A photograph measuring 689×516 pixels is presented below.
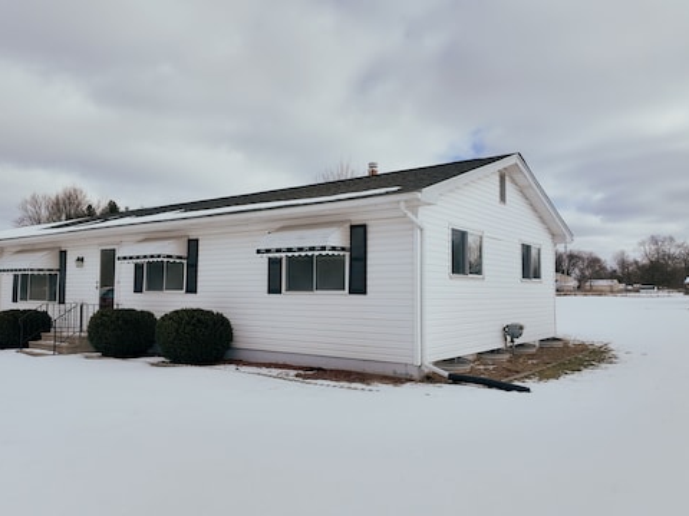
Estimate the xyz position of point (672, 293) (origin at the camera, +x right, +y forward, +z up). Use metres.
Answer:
(38.90, 60.58, -4.17)

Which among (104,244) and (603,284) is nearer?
(104,244)

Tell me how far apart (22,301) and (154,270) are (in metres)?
5.99

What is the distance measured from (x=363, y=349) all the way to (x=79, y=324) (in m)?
8.87

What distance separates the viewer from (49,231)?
616 inches

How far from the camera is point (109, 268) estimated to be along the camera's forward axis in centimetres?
1350

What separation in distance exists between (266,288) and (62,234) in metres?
7.24

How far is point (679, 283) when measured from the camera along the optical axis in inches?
2620

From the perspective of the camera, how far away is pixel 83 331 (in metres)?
13.3

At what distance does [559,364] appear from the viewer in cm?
1035

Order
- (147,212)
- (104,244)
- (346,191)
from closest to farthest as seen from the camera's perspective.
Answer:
1. (346,191)
2. (104,244)
3. (147,212)

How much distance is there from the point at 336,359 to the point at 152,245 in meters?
5.45

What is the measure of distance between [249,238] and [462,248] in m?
4.39

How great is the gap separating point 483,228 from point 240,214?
200 inches

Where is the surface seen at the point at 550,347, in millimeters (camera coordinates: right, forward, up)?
(5338, 13210, -2325)

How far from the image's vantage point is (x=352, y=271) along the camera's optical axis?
914cm

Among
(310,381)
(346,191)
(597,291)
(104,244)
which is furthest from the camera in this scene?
(597,291)

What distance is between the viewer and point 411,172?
39.0 ft

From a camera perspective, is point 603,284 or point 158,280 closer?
point 158,280

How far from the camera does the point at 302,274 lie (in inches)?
387

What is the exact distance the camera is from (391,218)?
880cm

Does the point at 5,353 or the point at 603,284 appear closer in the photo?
the point at 5,353

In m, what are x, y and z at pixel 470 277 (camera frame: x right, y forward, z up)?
(2.50, 10.14, -0.39)
